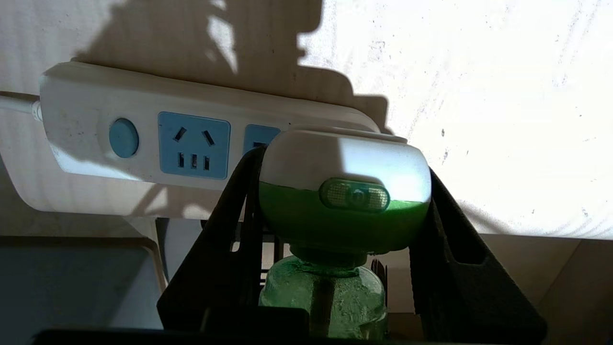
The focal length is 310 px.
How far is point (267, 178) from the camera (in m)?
0.095
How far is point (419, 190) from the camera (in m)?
0.095
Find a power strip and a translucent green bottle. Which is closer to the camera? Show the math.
Power strip: pixel (141, 127), depth ≈ 15.0 cm
Translucent green bottle: pixel (339, 293), depth ≈ 9.7 cm
Compare the depths: 9.7 < 15.0
Closer to the camera: translucent green bottle
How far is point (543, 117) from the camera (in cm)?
20.3
